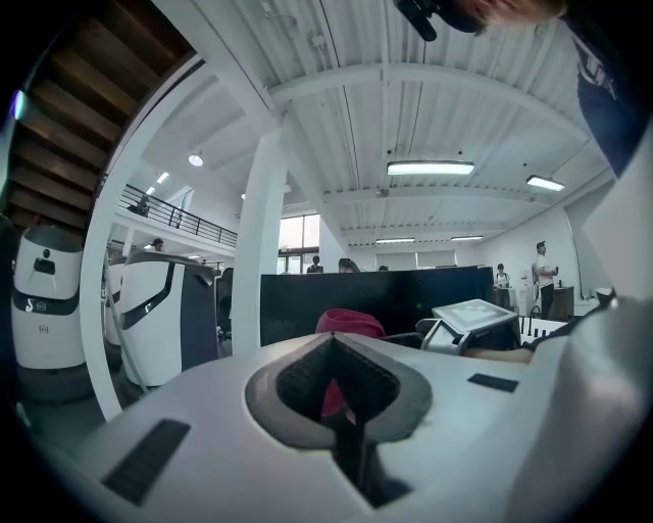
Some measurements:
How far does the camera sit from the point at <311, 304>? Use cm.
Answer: 22.3
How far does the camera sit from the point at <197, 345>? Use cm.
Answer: 82.6
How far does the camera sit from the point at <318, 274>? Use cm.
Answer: 22.7
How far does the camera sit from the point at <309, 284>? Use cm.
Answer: 22.7
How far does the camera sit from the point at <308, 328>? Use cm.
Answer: 21.9
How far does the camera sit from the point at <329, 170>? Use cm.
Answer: 221.6
